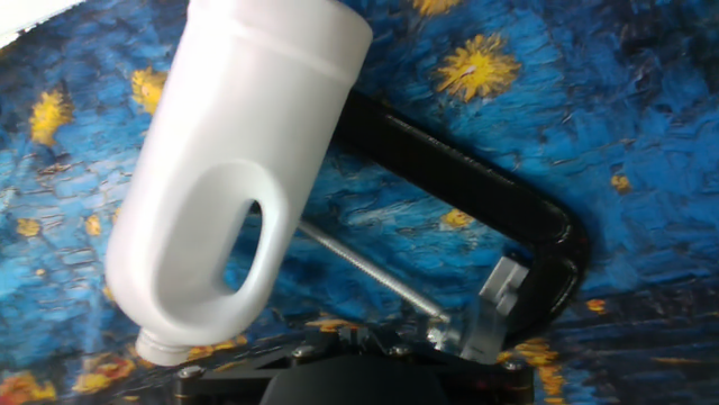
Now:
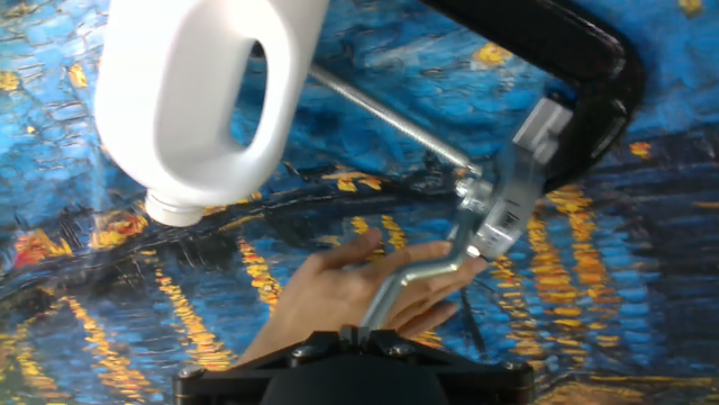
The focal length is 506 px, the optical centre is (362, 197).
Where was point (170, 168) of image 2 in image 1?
[164, 308]
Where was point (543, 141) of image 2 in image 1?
[504, 294]
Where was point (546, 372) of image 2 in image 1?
out of view
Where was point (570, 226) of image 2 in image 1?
[540, 379]
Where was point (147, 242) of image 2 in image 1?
[132, 387]
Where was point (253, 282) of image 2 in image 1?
out of view
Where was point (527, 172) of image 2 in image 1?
[491, 322]
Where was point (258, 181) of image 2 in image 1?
[245, 322]
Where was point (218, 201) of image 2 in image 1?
[205, 341]
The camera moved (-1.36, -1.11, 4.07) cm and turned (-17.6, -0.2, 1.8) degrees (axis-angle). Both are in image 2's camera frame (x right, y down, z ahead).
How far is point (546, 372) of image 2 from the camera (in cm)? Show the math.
Same point in image 1: out of view, so can't triangulate
Estimated depth ≈ 47.6 cm
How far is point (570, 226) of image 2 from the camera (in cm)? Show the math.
Same point in image 1: (540, 379)
Lens distortion: small
Without the rotation = (540, 379) rotated by (17.6, 0.2, -1.8) degrees = (535, 211)
Disparity in x = 535 - 570 = -35 px
Pixels from centre = 535 - 362 = 173 px
Depth = (focal length · move right - pixels from centre · move ahead) / disparity = (506 · (-1.36) - 173 · 4.07) / (-35) = (-688.16 - 704.11) / (-35) = -1392.27 / (-35) = 39.8 cm
